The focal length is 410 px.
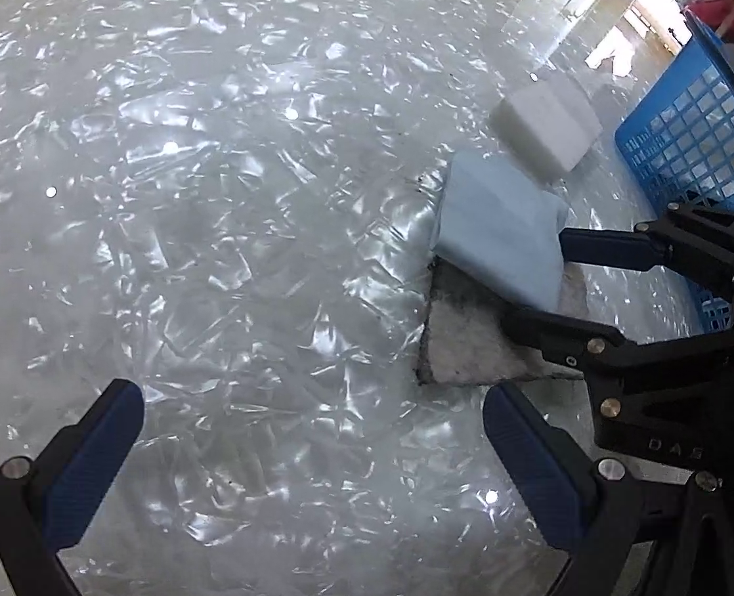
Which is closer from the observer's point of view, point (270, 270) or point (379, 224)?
point (270, 270)

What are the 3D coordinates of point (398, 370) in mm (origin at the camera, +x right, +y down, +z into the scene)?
(13, 29, 157)

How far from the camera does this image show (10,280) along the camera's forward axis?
112 millimetres

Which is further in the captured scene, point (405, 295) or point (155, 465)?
point (405, 295)

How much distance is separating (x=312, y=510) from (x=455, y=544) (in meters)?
0.064

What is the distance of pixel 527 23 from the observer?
287 millimetres

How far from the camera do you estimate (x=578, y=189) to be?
0.227 metres

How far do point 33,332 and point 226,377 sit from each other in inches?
3.09

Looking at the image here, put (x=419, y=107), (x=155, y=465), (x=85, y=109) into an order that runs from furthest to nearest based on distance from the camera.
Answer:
1. (x=419, y=107)
2. (x=85, y=109)
3. (x=155, y=465)

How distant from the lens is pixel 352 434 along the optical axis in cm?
14.4

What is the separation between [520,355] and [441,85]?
0.158 m

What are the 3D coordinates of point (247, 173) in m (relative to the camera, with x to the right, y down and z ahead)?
(-0.050, -0.052, 0.158)

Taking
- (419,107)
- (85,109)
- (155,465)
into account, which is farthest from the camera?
(419,107)

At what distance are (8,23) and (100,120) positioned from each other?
0.141m

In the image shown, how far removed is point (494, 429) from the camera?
106mm

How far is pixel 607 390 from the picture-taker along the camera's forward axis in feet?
0.390

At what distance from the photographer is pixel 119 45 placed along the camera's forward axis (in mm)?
154

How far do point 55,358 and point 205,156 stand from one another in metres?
0.104

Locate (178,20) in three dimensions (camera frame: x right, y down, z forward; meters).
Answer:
(-0.103, -0.159, 0.170)

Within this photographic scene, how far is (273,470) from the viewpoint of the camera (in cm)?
13.2

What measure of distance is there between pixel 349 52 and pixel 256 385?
185 mm

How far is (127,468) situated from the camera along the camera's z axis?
0.114 m

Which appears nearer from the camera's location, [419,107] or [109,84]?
[109,84]
